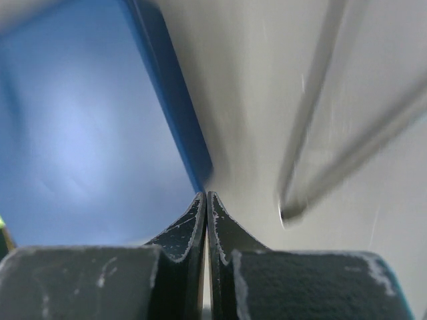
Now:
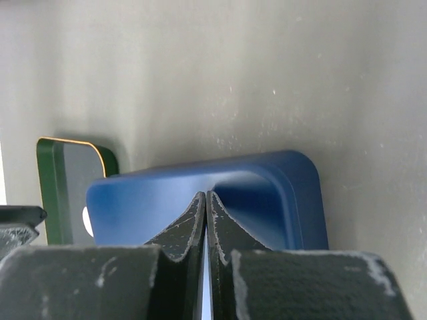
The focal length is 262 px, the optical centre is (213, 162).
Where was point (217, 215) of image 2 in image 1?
on the gripper
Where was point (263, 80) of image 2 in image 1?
out of view
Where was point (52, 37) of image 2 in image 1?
out of view
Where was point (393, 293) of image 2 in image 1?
on the gripper
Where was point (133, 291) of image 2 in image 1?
on the gripper
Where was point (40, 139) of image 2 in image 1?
out of view
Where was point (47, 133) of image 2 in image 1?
out of view
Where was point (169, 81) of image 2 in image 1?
out of view
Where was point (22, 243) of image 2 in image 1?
out of view
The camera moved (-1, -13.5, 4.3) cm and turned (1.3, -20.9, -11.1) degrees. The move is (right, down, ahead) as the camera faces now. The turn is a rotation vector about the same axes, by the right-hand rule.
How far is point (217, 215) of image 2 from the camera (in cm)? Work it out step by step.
Same point in image 1: it moves with the camera, so can't triangulate
Depth by eye ≈ 10.5 cm
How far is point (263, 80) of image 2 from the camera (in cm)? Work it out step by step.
Same point in image 1: out of view, so can't triangulate
Depth by eye ≈ 19.1 cm
